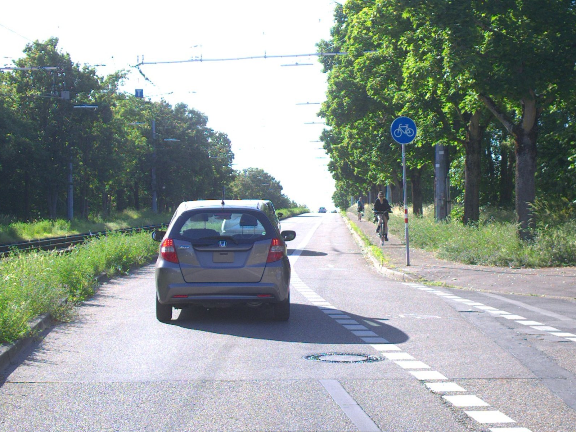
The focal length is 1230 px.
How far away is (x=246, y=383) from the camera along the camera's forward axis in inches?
396

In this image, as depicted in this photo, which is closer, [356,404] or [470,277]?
[356,404]

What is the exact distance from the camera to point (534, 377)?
1048cm

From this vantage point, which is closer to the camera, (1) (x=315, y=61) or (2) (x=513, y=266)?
(2) (x=513, y=266)

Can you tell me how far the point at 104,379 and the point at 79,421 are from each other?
6.03 ft

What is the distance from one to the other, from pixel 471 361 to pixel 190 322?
450 cm

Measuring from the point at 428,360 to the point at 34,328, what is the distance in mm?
4051

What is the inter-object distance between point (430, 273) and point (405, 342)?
1133cm

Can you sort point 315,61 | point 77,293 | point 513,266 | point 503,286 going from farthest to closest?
point 315,61 → point 513,266 → point 503,286 → point 77,293

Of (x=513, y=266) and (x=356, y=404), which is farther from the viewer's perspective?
(x=513, y=266)

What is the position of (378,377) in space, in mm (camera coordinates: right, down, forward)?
(766, 1357, 10433)

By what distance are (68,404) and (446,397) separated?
285 cm

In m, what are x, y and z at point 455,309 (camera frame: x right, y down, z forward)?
(2.31, 1.28, 16.98)

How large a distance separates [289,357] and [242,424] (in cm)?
350

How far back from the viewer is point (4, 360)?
34.3 feet

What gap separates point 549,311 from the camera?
55.5 feet

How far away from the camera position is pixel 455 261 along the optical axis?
1060 inches

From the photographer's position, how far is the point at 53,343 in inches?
502

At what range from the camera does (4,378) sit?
33.4ft

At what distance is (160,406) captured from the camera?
914 cm

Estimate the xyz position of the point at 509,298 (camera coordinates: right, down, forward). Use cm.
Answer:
(344, 128, 1919)

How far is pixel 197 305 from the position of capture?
14303mm

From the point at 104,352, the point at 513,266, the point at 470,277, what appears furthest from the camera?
the point at 513,266
